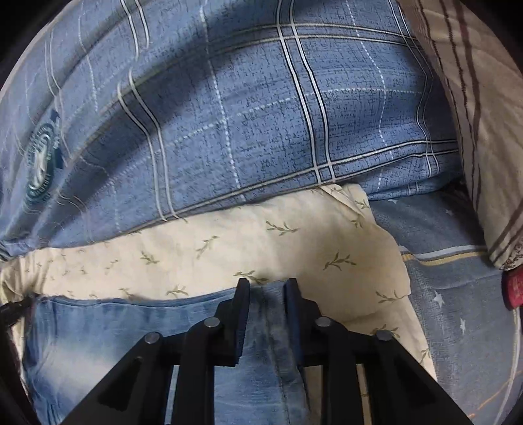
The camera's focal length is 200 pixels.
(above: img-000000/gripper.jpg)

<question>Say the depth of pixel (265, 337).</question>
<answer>It's about 9.8cm away.</answer>
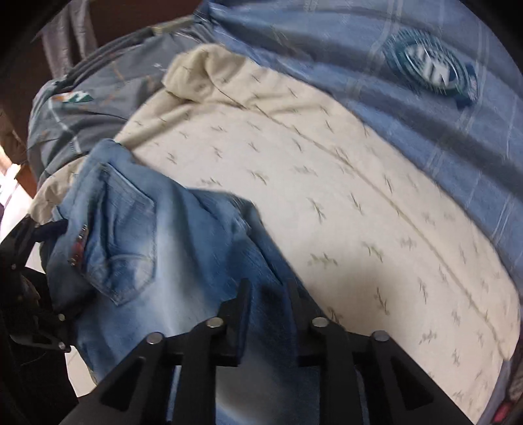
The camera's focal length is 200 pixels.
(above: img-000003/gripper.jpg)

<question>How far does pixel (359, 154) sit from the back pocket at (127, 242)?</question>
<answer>I'd say 27.4cm.</answer>
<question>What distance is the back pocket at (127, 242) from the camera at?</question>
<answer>Roughly 14.8cm from the viewpoint.</answer>
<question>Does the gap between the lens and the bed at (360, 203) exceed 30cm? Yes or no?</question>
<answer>no</answer>
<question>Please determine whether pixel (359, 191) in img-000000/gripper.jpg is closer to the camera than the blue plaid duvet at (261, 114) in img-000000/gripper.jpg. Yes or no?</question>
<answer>no</answer>
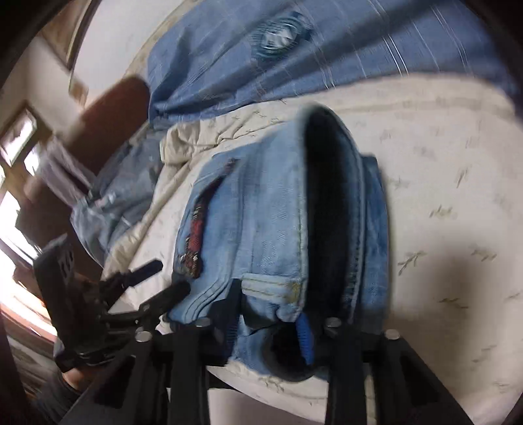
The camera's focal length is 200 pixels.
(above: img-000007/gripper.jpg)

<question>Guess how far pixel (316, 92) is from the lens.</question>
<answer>The depth is 32.7cm.</answer>
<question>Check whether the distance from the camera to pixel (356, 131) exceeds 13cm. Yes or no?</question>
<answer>yes</answer>
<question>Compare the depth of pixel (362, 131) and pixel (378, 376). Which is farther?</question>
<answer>Looks like pixel (362, 131).</answer>
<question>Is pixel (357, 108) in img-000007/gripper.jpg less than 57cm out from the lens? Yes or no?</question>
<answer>yes</answer>
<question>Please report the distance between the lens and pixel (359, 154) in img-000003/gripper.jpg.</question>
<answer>Close to 22.3cm.</answer>
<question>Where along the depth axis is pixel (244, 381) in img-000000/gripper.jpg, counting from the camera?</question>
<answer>Looks like 9.3cm.</answer>
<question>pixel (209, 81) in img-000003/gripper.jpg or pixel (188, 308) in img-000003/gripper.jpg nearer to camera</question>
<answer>Pixel (188, 308) in img-000003/gripper.jpg is in front.</answer>
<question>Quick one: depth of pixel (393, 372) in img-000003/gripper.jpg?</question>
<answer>Roughly 4.5cm.</answer>
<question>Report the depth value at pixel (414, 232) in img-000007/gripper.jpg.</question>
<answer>Around 12.5cm.</answer>
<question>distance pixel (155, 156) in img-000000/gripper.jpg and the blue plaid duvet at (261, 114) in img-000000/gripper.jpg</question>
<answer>Roughly 11.0cm in a straight line.</answer>
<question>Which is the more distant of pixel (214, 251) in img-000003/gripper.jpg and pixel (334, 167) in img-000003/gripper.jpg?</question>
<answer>That would be pixel (334, 167) in img-000003/gripper.jpg.</answer>
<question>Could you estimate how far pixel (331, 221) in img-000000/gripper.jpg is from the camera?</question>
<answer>Somewhere near 15.3cm.</answer>
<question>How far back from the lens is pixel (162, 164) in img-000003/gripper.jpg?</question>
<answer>Its depth is about 22.2cm.</answer>
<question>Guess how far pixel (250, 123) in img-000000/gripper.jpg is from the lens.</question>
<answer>The depth is 15.2cm.</answer>
